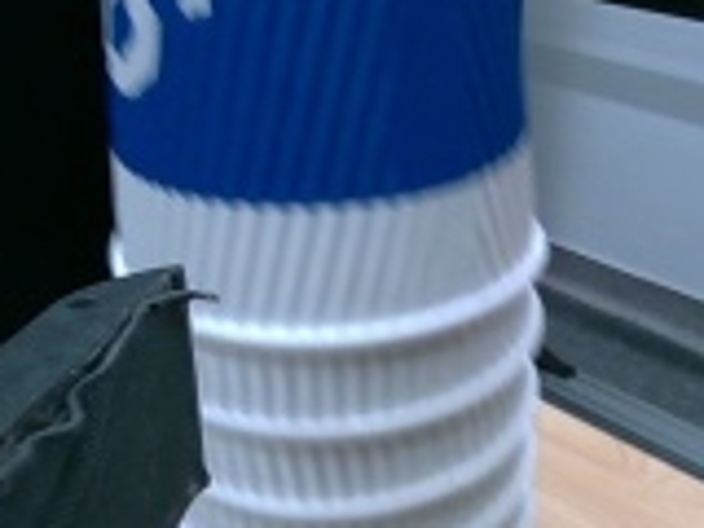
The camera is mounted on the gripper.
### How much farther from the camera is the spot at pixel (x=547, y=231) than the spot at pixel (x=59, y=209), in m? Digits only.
0.46

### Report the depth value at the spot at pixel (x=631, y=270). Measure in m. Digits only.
1.81

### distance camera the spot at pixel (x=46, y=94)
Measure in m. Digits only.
1.41

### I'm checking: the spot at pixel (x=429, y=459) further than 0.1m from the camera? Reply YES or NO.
YES

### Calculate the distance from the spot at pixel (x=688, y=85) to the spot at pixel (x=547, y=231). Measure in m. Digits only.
0.47

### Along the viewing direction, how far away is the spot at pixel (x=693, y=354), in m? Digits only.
1.70

